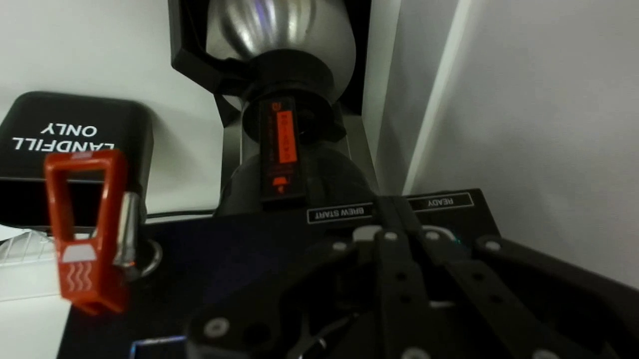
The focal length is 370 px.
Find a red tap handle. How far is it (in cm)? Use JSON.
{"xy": [92, 278], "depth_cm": 13.5}
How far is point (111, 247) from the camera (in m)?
0.143
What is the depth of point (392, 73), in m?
0.545
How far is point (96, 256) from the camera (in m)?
0.137
